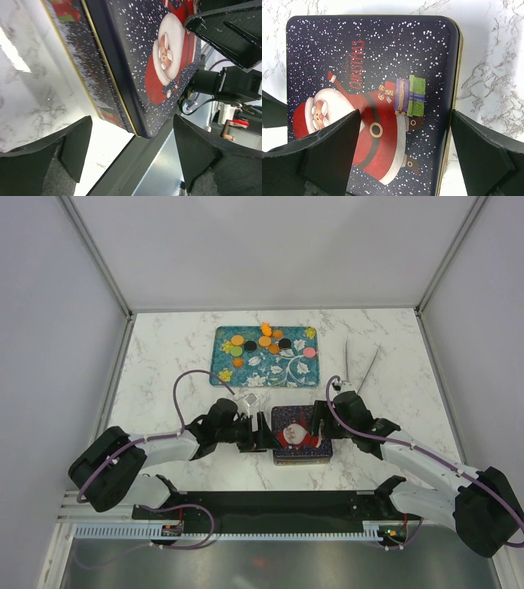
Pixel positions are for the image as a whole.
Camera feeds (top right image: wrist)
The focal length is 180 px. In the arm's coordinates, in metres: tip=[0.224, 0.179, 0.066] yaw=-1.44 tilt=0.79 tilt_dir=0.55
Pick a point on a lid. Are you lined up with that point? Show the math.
Lid: pixel (376, 71)
Going straight down, the gripper lands at: (404, 115)
Error right in the picture ≈ -0.020 m
Error up in the picture ≈ 0.037 m
Picture right, in the arm's axes = (cos(yaw), sin(yaw)) = (cos(-1.44), sin(-1.44)) = (0.130, -0.991)
Picture up, in the arm's axes = (-sin(yaw), cos(yaw)) = (0.991, 0.130)
Move = error right * picture right + error up * picture up = -0.020 * (0.130, -0.991) + 0.037 * (0.991, 0.130) = (0.034, 0.025) m
Target = tip + move = (0.224, 0.179) + (0.034, 0.025) = (0.258, 0.204) m
Length of the move = sqrt(0.034^2 + 0.025^2) = 0.042 m
Lined up (within 0.02 m)? 0.042 >= 0.02, so no
